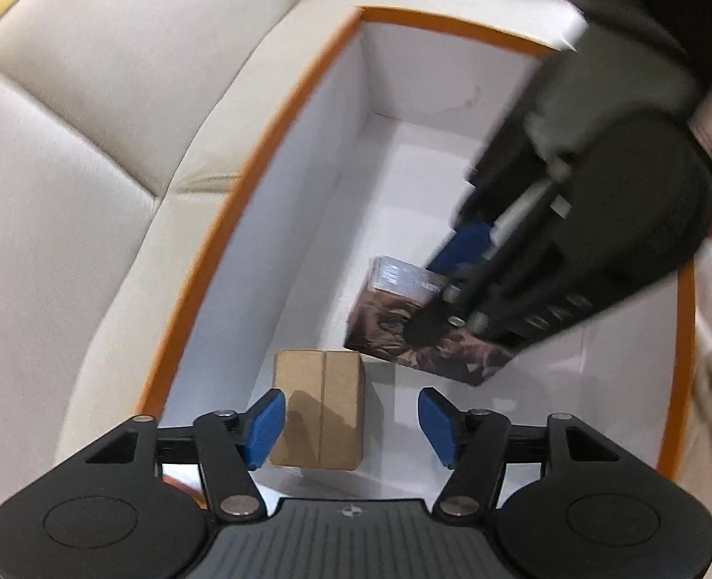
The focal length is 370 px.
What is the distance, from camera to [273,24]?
36.4 cm

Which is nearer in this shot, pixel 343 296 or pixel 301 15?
pixel 343 296

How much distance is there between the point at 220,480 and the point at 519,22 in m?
0.474

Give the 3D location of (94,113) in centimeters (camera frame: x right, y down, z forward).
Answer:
(-29.3, -20.3, 30.6)

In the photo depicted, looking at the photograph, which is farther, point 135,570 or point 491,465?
point 491,465

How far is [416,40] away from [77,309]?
1.060 ft

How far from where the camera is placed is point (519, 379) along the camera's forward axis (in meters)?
0.180

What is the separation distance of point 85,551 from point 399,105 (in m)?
0.285

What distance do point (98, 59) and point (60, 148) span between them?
119 millimetres

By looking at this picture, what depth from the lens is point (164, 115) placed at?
31.9 centimetres

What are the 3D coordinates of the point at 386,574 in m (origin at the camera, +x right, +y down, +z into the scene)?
(0.005, 0.041, 0.042)

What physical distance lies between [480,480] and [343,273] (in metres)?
0.163

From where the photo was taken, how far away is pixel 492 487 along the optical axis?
62 mm

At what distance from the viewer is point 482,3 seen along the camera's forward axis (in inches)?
13.09

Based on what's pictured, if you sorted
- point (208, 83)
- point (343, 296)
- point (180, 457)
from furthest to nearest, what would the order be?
point (208, 83)
point (343, 296)
point (180, 457)

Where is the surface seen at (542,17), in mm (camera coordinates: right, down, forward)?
(225, -334, 316)

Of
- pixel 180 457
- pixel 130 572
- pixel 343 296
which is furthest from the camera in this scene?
pixel 343 296

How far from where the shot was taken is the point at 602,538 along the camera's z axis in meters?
0.040

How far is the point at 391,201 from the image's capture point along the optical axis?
0.232 m

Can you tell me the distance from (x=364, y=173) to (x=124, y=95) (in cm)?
32.7

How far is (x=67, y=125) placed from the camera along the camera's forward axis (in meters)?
0.281

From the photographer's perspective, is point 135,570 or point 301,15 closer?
point 135,570

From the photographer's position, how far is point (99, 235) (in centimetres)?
27.3
